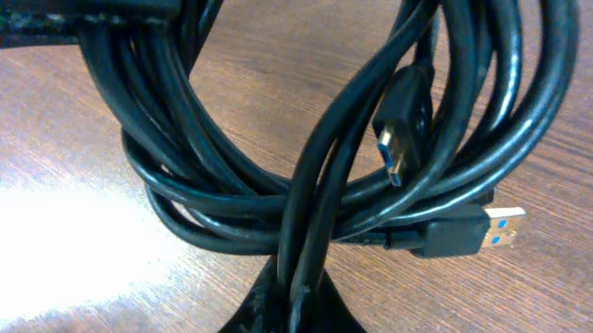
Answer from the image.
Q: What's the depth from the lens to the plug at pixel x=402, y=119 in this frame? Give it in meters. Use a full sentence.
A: The distance between the lens and the plug at pixel x=402, y=119 is 0.070 m.
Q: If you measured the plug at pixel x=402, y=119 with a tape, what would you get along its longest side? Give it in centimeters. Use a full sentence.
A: Tip to tip, the plug at pixel x=402, y=119 measures about 3.2 cm.
